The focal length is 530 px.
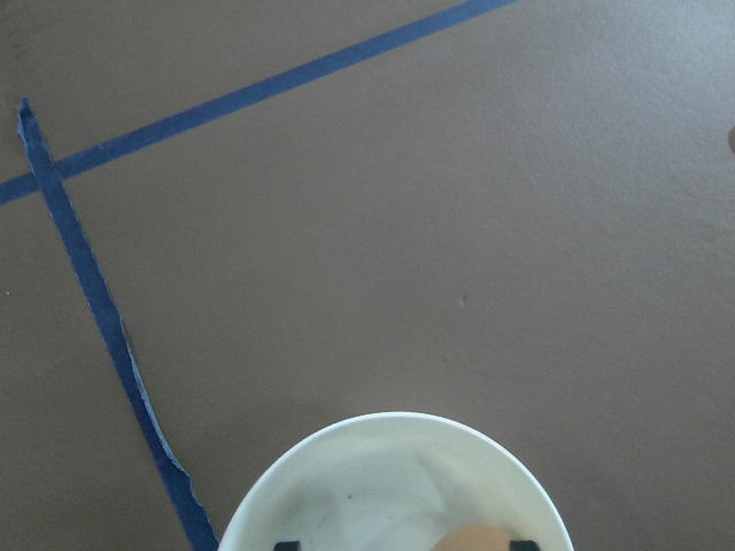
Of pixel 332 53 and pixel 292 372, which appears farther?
pixel 332 53

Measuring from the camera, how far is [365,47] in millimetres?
272

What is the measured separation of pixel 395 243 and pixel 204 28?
0.145m

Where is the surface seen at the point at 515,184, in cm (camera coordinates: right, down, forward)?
(7.2, -4.7, 26.3)

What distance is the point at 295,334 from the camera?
9.27 inches

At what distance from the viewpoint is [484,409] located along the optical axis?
0.775 ft

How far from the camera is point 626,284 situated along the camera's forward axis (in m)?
0.257

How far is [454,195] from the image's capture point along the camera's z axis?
0.259 m

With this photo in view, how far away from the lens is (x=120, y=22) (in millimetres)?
262

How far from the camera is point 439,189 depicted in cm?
25.9

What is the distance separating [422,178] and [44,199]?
17.2cm

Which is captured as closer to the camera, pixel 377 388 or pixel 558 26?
pixel 377 388

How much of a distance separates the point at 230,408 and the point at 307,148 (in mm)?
124

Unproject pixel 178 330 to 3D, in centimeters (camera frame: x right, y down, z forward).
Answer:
(-8.2, 2.2, 23.1)

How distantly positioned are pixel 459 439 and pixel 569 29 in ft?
0.744

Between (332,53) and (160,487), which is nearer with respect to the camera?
(160,487)

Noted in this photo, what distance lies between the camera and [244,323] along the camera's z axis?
0.234 metres

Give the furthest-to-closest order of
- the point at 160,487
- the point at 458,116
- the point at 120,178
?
1. the point at 458,116
2. the point at 120,178
3. the point at 160,487

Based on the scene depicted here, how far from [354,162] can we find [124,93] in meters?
0.113

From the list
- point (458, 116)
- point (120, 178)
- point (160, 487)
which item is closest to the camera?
point (160, 487)

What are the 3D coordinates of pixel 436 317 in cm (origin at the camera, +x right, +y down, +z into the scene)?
(3.1, 1.8, 24.4)

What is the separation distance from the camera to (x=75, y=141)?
9.64 inches

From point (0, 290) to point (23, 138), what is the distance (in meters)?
0.071
